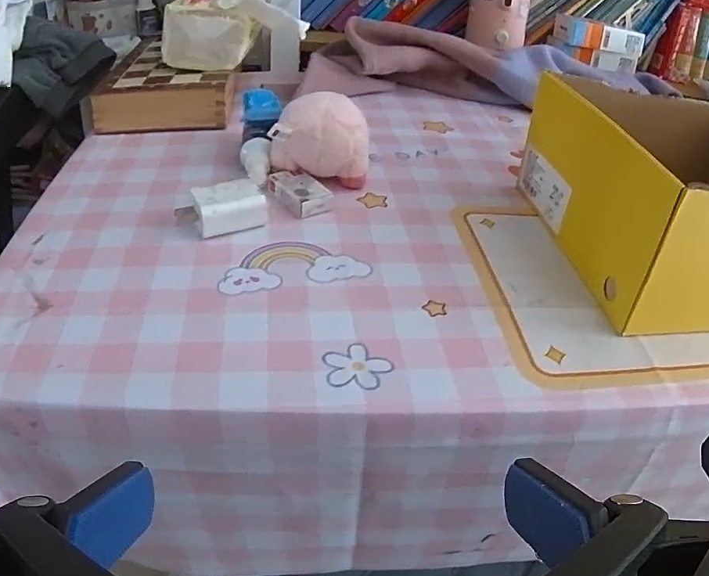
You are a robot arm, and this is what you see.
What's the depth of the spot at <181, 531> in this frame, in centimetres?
It's roughly 36.4 centimetres from the lens.
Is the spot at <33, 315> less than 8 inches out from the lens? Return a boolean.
False
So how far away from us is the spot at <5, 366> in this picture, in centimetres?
That's 30.8 centimetres.
